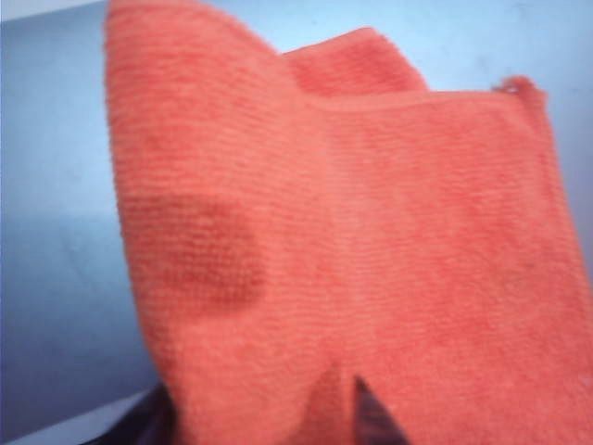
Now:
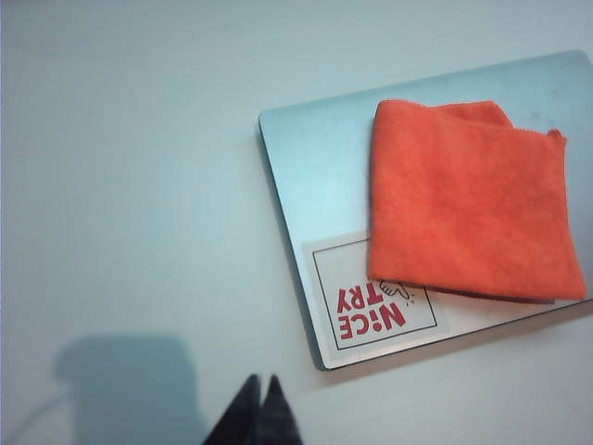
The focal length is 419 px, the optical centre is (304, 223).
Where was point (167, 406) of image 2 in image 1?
out of view
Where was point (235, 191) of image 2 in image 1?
out of view
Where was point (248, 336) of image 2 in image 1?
out of view
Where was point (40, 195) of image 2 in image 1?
out of view
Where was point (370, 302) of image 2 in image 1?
out of view
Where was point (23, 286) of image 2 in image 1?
out of view
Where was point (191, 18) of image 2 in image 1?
out of view
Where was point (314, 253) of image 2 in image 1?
out of view
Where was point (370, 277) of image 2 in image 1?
out of view
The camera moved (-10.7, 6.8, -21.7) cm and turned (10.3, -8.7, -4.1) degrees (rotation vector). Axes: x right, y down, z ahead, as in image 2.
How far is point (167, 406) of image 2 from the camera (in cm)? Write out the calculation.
In image 1: out of view, so can't triangulate
Depth ≈ 30.7 cm
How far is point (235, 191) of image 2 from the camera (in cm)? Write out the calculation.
In image 1: out of view, so can't triangulate
Depth ≈ 37.2 cm
